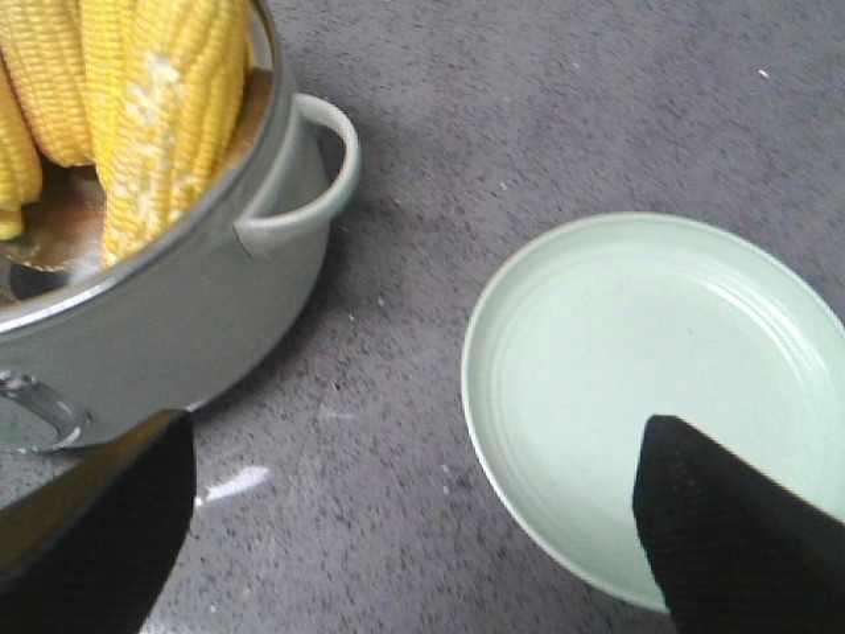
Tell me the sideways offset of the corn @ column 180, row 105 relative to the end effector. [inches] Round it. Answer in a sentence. The lateral shift required before the jaws line up with the corn @ column 180, row 105 is 4 inches to the left.
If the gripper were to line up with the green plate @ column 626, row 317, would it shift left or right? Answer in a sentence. Horizontally, the green plate @ column 626, row 317 is offset from the gripper to the right.
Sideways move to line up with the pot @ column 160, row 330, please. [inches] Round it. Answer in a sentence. Compared with the fingertips, the pot @ column 160, row 330 sits off to the side by 4 inches to the left.
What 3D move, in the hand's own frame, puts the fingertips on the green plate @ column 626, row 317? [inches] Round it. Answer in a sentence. It's 4 inches to the right, 3 inches down and 9 inches forward.
